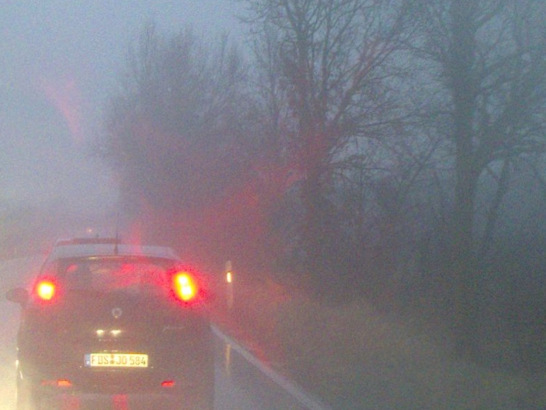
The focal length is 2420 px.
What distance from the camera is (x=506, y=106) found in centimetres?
3479

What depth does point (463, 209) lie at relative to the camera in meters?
35.2

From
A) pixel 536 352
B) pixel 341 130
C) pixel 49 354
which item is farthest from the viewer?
pixel 341 130

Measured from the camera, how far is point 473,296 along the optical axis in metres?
34.9

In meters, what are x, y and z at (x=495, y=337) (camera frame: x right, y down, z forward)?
(3.16, 1.88, 34.79)

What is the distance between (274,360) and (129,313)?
1.21 m

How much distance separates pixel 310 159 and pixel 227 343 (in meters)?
40.4

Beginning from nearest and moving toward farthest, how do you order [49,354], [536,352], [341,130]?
[49,354]
[536,352]
[341,130]

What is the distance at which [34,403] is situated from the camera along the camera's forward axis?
19.1 meters

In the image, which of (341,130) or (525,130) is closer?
(525,130)

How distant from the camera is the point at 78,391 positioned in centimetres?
1909

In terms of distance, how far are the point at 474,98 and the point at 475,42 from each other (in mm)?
784

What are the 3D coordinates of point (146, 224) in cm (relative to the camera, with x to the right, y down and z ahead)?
(-102, 15, 1942)

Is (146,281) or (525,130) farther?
(525,130)

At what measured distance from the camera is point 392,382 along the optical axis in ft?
85.6

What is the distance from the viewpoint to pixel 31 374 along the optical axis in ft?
63.0

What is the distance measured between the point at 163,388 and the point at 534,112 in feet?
45.3

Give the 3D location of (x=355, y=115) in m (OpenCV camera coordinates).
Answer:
(2.01, -2.17, 59.37)

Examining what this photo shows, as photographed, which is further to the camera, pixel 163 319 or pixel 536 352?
pixel 536 352

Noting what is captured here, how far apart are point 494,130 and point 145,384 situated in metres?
16.1

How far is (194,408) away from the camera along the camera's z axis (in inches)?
758

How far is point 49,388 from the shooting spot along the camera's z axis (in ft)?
62.4

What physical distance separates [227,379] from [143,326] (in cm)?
79
